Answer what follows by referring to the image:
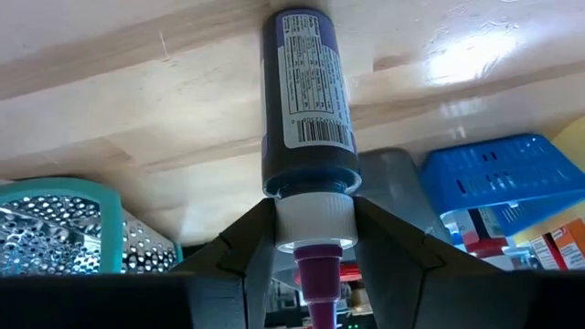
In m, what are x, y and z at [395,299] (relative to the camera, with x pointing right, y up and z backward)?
(0.025, -0.033, -0.072)

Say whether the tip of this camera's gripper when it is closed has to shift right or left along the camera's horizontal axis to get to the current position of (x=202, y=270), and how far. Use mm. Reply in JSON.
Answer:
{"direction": "left", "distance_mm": 28}

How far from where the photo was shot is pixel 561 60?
175 millimetres

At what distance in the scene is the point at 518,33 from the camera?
15.3cm

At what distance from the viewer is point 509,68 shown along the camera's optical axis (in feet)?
0.576

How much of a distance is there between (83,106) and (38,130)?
0.039 meters

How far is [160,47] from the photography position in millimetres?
136

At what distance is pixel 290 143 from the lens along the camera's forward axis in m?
0.097

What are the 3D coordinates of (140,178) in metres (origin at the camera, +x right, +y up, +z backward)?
(-0.122, -0.013, -0.240)

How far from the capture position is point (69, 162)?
20.8 centimetres

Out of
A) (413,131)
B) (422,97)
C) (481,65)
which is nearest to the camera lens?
(481,65)

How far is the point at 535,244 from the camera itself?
0.307 m

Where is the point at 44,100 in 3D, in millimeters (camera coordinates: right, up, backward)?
(-130, 33, -155)

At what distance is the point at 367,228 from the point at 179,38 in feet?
0.375

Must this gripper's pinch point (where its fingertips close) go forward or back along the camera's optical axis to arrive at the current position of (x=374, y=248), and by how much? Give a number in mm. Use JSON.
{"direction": "back", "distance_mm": 25}

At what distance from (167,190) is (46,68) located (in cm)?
14.3

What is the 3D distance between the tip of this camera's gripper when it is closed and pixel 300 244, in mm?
21

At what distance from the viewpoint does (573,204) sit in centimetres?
23.5

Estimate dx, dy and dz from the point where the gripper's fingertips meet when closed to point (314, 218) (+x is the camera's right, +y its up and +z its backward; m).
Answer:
(-0.003, 0.002, 0.020)

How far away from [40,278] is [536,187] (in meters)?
0.281

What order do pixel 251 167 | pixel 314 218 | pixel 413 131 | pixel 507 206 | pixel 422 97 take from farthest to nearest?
pixel 507 206, pixel 251 167, pixel 413 131, pixel 422 97, pixel 314 218

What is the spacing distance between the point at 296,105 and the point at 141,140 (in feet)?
0.453

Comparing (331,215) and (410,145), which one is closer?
(331,215)

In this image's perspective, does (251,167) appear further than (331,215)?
Yes

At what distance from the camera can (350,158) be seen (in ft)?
0.325

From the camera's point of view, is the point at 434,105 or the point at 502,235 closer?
the point at 434,105

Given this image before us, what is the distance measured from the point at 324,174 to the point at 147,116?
12.9 cm
